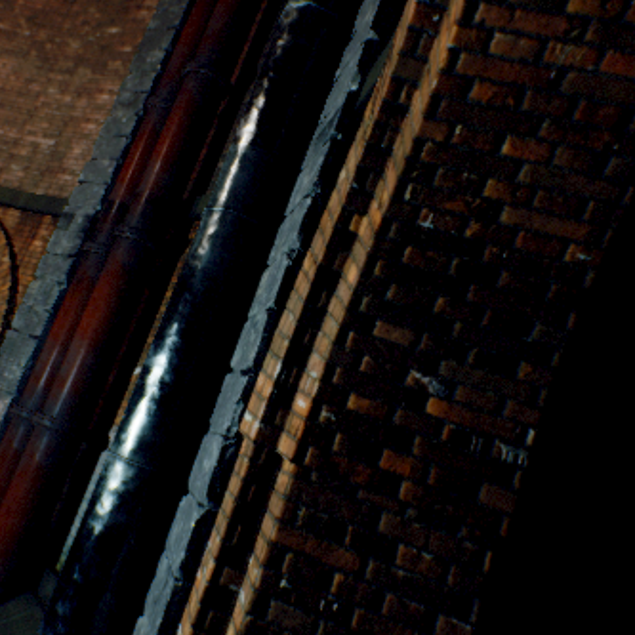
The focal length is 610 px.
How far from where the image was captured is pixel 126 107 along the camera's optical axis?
8621mm

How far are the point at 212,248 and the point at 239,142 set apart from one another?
97 centimetres

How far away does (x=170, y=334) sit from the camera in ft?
14.6

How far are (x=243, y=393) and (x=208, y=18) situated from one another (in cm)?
629

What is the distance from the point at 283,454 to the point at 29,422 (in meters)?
4.85

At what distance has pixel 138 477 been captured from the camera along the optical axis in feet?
13.8

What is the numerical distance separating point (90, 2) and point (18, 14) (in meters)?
1.35

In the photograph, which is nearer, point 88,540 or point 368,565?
point 368,565

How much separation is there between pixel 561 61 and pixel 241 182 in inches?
122

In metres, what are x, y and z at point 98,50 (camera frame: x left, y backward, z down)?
(3.68, -9.63, -4.45)

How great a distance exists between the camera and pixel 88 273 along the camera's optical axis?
272 inches

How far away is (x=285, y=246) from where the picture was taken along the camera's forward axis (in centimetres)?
386

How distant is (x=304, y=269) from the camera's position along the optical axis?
3.12 metres

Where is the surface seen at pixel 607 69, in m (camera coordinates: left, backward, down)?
(-0.86, -1.93, -0.76)

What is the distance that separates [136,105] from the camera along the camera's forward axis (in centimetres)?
854

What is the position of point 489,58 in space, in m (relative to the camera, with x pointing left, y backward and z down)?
(-0.54, -2.00, -0.84)

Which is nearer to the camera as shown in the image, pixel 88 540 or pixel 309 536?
pixel 309 536

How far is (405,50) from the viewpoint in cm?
233

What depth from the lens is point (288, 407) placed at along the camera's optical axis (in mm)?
2880

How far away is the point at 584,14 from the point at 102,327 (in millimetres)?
5384
